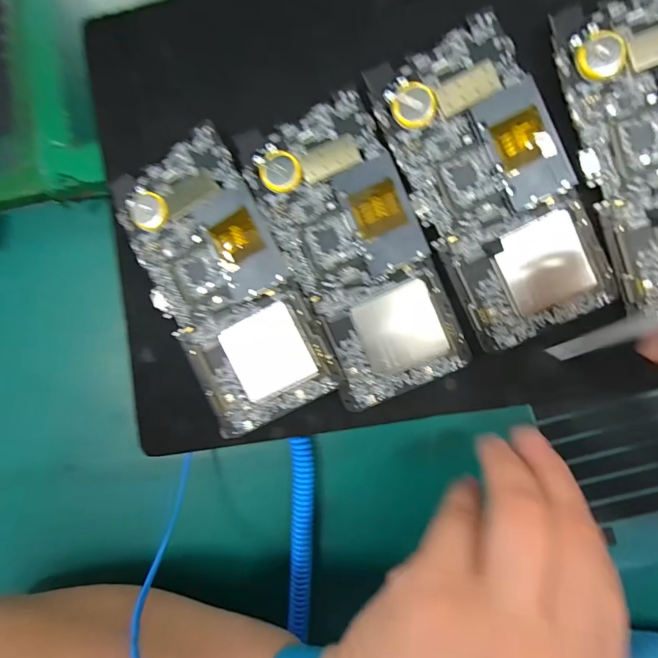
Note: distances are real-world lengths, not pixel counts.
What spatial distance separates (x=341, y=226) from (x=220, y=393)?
110 millimetres

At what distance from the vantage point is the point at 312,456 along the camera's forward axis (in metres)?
0.220

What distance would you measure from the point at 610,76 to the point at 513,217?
0.076m

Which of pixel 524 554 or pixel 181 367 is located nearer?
pixel 524 554

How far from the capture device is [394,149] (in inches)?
7.78

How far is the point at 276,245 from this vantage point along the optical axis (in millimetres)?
200

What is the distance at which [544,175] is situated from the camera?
7.54 inches

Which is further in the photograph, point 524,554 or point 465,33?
point 465,33

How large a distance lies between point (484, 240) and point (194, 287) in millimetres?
155

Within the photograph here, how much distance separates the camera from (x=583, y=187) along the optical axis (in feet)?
0.633

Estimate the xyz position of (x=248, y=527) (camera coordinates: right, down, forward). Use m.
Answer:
(-0.051, 0.126, 0.240)

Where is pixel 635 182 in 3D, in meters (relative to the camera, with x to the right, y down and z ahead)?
(0.149, -0.071, 0.190)

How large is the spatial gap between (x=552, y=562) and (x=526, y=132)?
18.6 cm

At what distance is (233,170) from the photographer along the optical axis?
20.2 centimetres

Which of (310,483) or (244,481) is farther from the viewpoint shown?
(244,481)

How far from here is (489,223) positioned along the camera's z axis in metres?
0.198

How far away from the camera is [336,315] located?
20.5 centimetres

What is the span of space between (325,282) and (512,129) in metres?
0.118

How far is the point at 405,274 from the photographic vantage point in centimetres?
20.3

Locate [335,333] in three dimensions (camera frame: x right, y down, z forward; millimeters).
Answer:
(3, 3, 206)

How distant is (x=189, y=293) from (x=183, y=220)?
1.53 inches
